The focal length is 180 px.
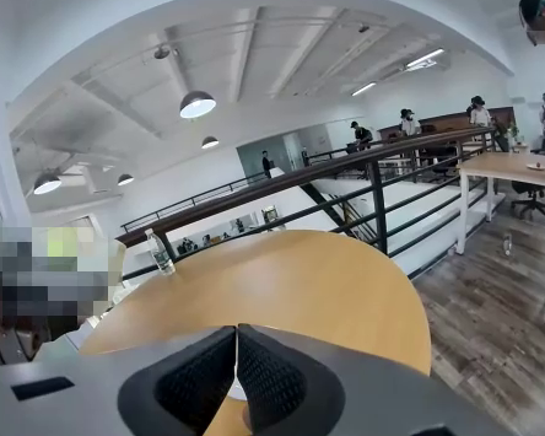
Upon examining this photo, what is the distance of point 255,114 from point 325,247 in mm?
6893

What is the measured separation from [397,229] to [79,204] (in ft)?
22.368

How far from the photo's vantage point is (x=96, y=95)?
1.996m

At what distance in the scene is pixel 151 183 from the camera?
585.9 centimetres

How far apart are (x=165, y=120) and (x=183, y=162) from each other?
1618 millimetres

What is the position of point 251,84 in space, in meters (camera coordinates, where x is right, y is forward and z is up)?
(-0.528, 5.119, 4.170)

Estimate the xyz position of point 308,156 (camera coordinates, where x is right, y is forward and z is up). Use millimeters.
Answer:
(1449, 7219, 2403)

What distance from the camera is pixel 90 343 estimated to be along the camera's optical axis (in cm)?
34.8

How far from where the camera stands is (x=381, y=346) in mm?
258

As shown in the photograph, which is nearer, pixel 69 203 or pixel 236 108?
pixel 69 203

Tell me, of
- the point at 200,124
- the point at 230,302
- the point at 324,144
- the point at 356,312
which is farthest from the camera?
the point at 324,144

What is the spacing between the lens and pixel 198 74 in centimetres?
363.2

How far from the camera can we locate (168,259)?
0.742m

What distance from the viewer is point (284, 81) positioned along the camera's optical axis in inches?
208.32

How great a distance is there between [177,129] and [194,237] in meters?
3.917

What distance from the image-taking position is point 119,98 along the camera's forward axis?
2.765 metres

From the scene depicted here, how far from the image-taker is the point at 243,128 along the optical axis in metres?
6.334

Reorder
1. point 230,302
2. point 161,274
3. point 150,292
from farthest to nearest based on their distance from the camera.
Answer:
point 161,274
point 150,292
point 230,302

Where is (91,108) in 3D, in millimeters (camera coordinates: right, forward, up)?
(-3520, 2393, 2361)

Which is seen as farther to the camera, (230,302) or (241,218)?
(241,218)

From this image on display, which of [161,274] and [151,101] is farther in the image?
[151,101]

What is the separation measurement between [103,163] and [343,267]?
5.268 metres

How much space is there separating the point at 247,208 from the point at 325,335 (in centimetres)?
621.3
